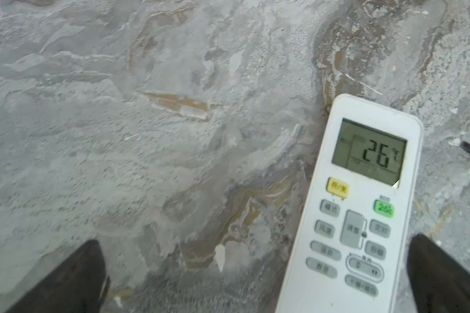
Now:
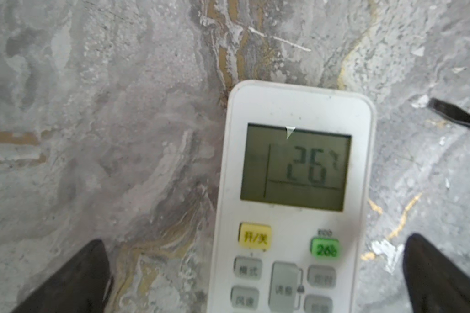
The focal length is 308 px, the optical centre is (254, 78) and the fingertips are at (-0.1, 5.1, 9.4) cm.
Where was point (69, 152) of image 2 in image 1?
[223, 119]
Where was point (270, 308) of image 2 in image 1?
[341, 242]
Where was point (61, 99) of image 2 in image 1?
[227, 88]
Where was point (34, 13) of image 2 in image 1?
[225, 42]
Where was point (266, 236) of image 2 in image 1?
[345, 188]
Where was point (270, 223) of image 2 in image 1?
[349, 183]
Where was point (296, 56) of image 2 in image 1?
[373, 96]
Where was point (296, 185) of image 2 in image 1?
[368, 164]
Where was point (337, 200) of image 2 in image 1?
[395, 179]
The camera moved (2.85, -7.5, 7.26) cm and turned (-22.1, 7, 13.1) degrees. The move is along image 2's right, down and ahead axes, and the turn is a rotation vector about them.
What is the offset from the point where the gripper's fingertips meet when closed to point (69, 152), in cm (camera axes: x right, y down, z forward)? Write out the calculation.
In image 1: (223, 119)
Lens distortion: small
Without the rotation = (223, 119) rotated by (22.1, -7, -13.1) degrees = (180, 10)
Disparity in y = 10 − 152 = -142 px
Pixels from centre = 10 − 78 = -68 px
Depth = (focal length × move down − pixels from centre × move ahead) ÷ disparity = (308 × (-7.5) − (-68) × 7.26) ÷ (-142) = (-2310 − (-493.68)) ÷ (-142) = -1816.32 ÷ (-142) = 12.8 cm
Right of the camera ≈ -7.7 cm
Down from the camera ≈ 2.8 cm
From the fingertips = (right, down, depth) − fingertips = (-7.7, 2.8, 12.8) − (-0.1, 5.1, 9.4) = (-7.6, -2.3, 3.4) cm
If I closed now, would that point be between the fingertips? no
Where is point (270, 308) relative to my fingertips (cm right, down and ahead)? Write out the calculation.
In image 1: (341, 242)
Lens distortion: small
Without the rotation = (341, 242) rotated by (22.1, -7, -13.1) degrees = (312, 92)
Disparity in y = 92 − 308 = -216 px
Pixels from centre = 92 − 78 = 14 px
Depth = (focal length × move down − pixels from centre × move ahead) ÷ disparity = (308 × (-7.5) − 14 × 7.26) ÷ (-216) = (-2310 − 101.64) ÷ (-216) = -2411.64 ÷ (-216) = 11.2 cm
Right of the camera ≈ 0.6 cm
Down from the camera ≈ 7.8 cm
From the fingertips = (right, down, depth) − fingertips = (0.6, 7.8, 11.2) − (-0.1, 5.1, 9.4) = (0.7, 2.7, 1.8) cm
If I closed now, would that point be between the fingertips? no
